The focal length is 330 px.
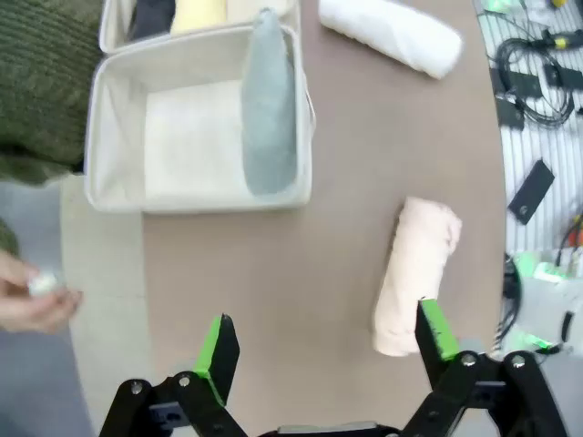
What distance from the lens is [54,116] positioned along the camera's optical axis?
0.428 meters

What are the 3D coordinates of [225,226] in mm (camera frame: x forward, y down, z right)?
(499, 7, -99)

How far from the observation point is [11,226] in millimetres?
1555

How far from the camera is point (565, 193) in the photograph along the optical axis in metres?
0.580

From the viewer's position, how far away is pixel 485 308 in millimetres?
466

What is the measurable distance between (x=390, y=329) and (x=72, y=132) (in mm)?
612

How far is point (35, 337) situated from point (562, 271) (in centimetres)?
247.2

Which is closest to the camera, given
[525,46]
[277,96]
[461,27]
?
[277,96]

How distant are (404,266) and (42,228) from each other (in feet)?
6.318

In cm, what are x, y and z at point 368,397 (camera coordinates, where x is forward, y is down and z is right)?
(48.5, 29.2, 13.0)

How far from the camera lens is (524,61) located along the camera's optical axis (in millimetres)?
572

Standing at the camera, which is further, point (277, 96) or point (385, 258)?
point (385, 258)

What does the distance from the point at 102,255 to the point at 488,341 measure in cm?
162.1

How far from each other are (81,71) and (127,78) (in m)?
0.105

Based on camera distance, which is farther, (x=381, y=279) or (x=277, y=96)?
(x=381, y=279)

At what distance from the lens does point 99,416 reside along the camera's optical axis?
1480mm

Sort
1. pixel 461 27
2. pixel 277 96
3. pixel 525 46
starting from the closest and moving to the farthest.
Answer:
pixel 277 96 < pixel 461 27 < pixel 525 46

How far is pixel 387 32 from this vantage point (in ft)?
1.324

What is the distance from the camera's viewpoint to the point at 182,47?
0.376 metres

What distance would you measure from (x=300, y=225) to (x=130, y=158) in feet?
0.918

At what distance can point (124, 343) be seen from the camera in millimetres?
1455

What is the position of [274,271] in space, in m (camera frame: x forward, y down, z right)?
(0.494, 0.075, -0.024)

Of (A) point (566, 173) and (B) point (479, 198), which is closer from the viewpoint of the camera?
(B) point (479, 198)
